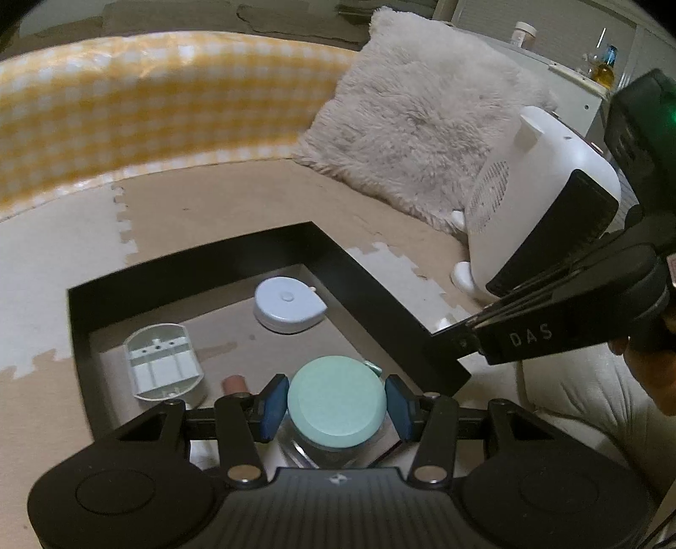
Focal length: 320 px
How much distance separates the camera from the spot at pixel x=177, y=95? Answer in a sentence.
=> The camera is separated from the spot at pixel x=177, y=95 by 31.8 centimetres.
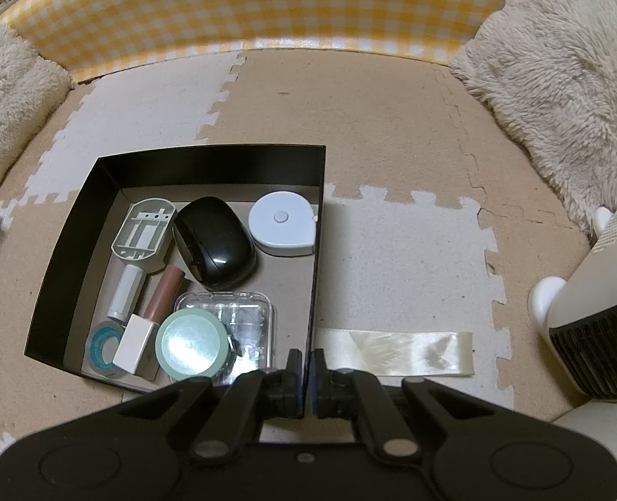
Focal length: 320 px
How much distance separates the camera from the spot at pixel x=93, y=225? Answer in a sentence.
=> The camera is separated from the spot at pixel x=93, y=225 by 23.5 centimetres.
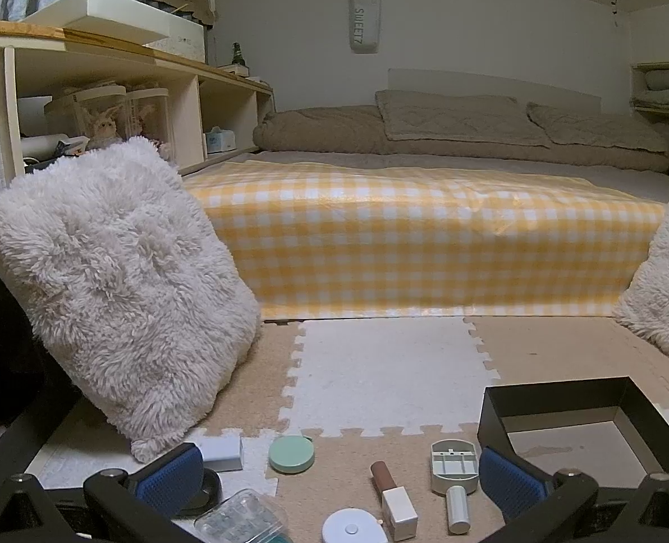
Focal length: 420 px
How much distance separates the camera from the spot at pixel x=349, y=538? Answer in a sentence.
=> The camera is separated from the spot at pixel x=349, y=538 by 30.4 centimetres.
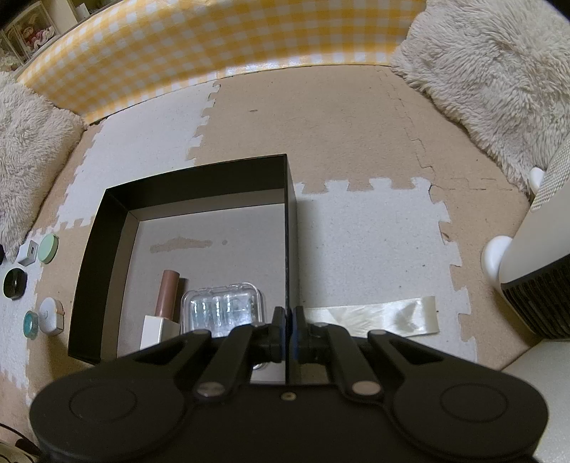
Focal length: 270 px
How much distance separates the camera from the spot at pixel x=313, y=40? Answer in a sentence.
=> The camera is separated from the spot at pixel x=313, y=40 by 35.2 centimetres.
